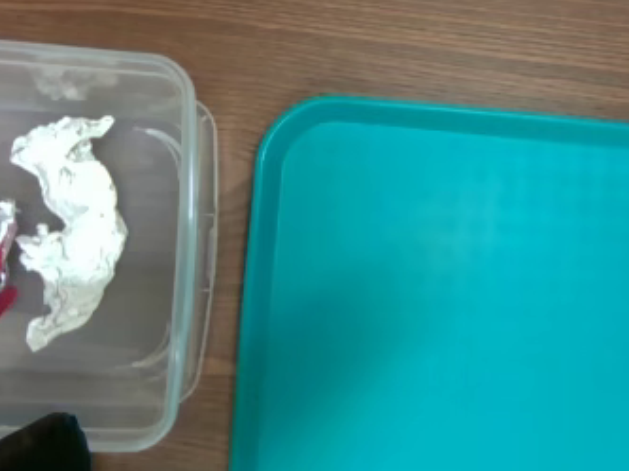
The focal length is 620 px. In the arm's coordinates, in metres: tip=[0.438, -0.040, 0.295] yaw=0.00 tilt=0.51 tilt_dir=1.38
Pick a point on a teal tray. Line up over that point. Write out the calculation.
Teal tray: pixel (478, 354)
Where the gripper would land: (331, 304)
Gap right in the picture ≈ 0.096 m
Gap up in the picture ≈ -0.032 m
Picture right, in the arm's axes = (cos(yaw), sin(yaw)) = (cos(0.00), sin(0.00)) = (1.000, 0.000)
Picture up, in the arm's axes = (-sin(yaw), cos(yaw)) = (0.000, 1.000)
Move = gap right * picture right + gap up * picture up = 0.096 * (1.000, 0.000) + (-0.032) * (0.000, 1.000) = (0.096, -0.032) m
Target = tip + move = (0.438, -0.040) + (0.096, -0.032) = (0.534, -0.072) m
Length of the move = sqrt(0.096^2 + (-0.032)^2) = 0.101 m
Lined up before moving (within 0.02 m)? 0.101 >= 0.02, so no
